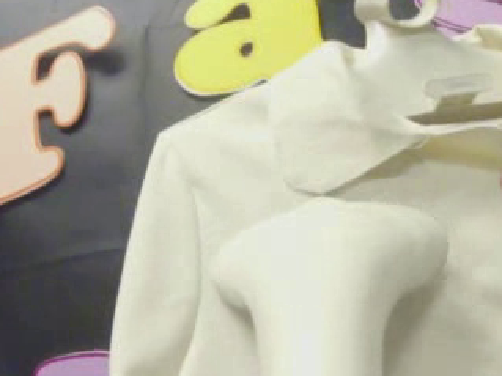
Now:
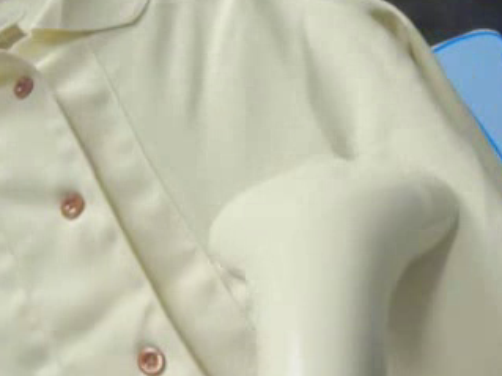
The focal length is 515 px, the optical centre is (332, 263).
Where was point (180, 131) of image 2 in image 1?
out of view
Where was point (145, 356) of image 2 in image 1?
out of view
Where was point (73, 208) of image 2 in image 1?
out of view
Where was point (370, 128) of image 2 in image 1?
out of view
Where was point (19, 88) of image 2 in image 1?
out of view
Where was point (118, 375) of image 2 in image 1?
out of view
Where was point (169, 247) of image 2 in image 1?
out of view
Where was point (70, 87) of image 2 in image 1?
out of view
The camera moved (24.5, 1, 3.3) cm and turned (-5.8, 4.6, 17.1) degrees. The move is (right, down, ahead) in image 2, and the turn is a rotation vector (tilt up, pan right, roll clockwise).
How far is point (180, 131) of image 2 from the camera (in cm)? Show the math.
In image 1: out of view, so can't triangulate
Estimated depth ≈ 25.0 cm
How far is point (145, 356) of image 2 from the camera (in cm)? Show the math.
In image 1: out of view, so can't triangulate
Estimated depth ≈ 21.4 cm
